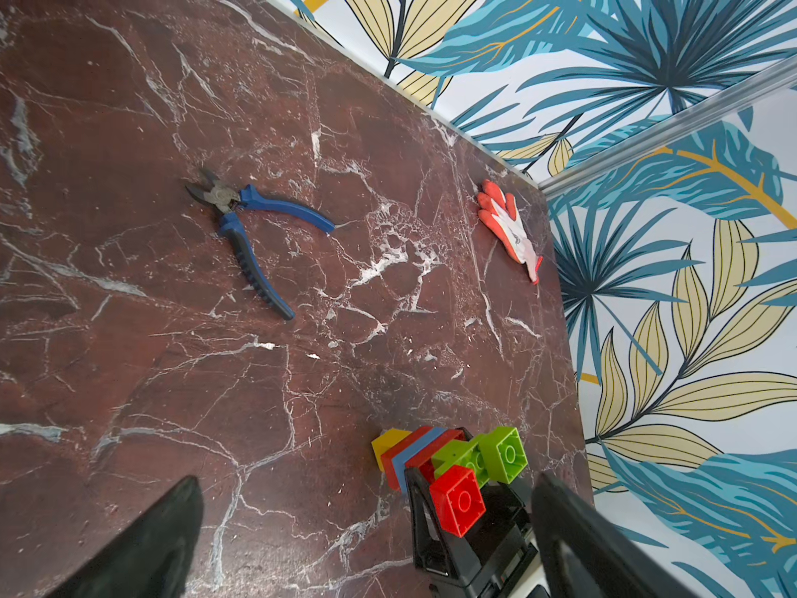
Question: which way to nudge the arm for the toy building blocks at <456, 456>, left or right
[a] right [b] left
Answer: [a]

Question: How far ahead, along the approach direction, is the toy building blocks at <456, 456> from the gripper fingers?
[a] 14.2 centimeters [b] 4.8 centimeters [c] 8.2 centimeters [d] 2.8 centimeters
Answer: [a]

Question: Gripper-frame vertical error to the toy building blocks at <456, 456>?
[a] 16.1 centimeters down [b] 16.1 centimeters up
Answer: [a]

